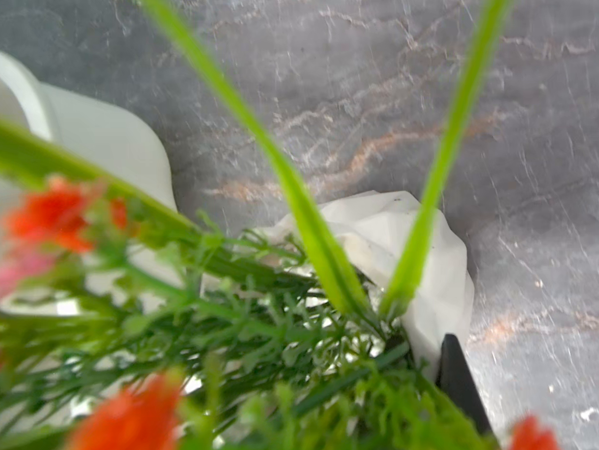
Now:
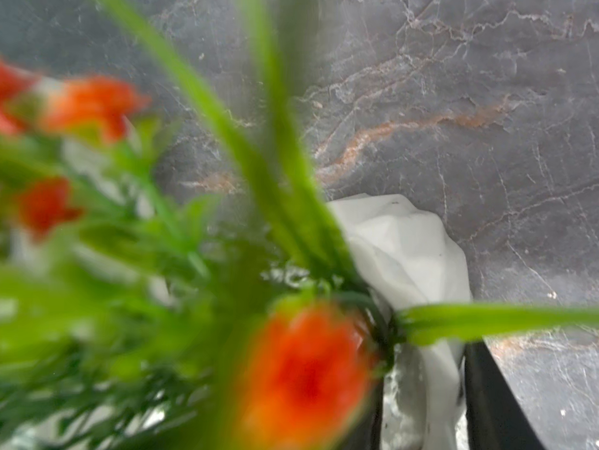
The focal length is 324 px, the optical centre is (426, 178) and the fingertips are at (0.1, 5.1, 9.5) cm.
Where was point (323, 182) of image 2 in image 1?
[333, 188]
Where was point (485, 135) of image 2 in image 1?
[477, 143]
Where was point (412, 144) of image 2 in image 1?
[413, 152]
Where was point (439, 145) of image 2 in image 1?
[437, 153]
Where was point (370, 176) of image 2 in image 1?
[376, 181]
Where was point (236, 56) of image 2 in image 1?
[254, 76]
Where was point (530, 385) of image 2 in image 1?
[521, 365]
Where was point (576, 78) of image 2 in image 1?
[555, 93]
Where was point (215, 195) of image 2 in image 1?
[234, 201]
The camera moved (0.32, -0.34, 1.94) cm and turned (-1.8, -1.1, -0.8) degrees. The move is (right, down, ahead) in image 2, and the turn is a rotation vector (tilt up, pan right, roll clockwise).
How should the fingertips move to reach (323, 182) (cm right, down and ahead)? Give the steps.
Same point in image 1: (333, 188)
Lens distortion: small
With the camera's turn undone = (333, 188) rotated by (1.8, 1.1, 0.8) degrees = (340, 177)
Shift in x = 340 − 323 = 17 px
Pixels from centre = 340 − 426 = -86 px
Depth = (focal length × move right − pixels from centre × move ahead) / shift = (324 × 0.32 − (-86) × 1.94) / 17 = (103.68 − (-166.84)) / 17 = 270.52 / 17 = 15.9 cm
Right of the camera = (x − centre x) × depth / focal length = (323 − 426) × 15.9 / 324 = -5.1 cm
Down from the camera = (y − centre y) × depth / focal length = (182 − 178) × 15.9 / 324 = 0.2 cm
From the fingertips = (right, down, depth) − fingertips = (-5.1, 0.2, 15.9) − (0.1, 5.1, 9.5) = (-5.2, -4.9, 6.4) cm
Would the fingertips close on that exact spot? no
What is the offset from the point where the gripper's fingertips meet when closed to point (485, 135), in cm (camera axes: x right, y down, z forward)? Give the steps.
Same point in image 1: (477, 143)
Lens distortion: small
With the camera's turn undone = (477, 143) rotated by (1.8, 1.1, 0.8) degrees = (484, 133)
Shift in y = 133 − 135 = -2 px, too small to triangulate
Depth by eye ≈ 15.1 cm
Right of the camera = (x − centre x) × depth / focal length = (485 − 426) × 15.1 / 324 = 2.7 cm
Down from the camera = (y − centre y) × depth / focal length = (135 − 178) × 15.1 / 324 = -2.0 cm
From the fingertips = (right, down, depth) − fingertips = (2.7, -2.0, 15.1) − (0.1, 5.1, 9.5) = (2.6, -7.1, 5.6) cm
Would the fingertips close on that exact spot? no
